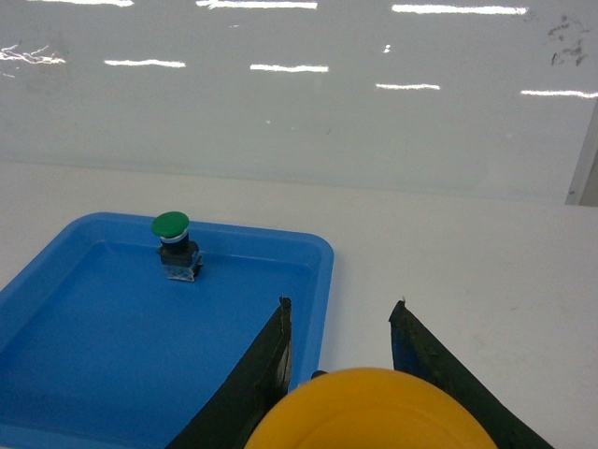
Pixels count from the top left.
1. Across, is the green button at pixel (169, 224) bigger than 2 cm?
yes
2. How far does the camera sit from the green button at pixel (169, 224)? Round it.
About 0.38 m from the camera.
